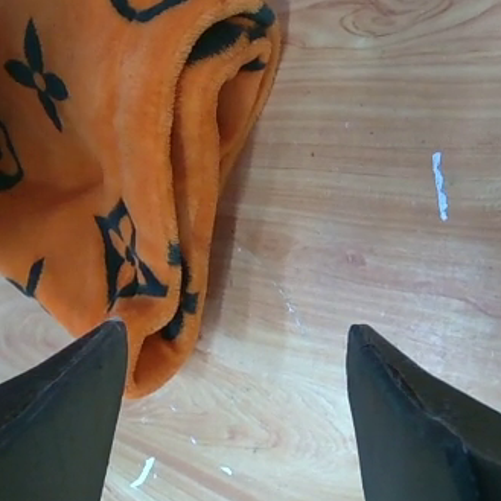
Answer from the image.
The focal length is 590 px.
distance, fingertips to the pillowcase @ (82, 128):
7 in
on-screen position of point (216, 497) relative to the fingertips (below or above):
below
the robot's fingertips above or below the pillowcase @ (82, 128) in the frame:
below
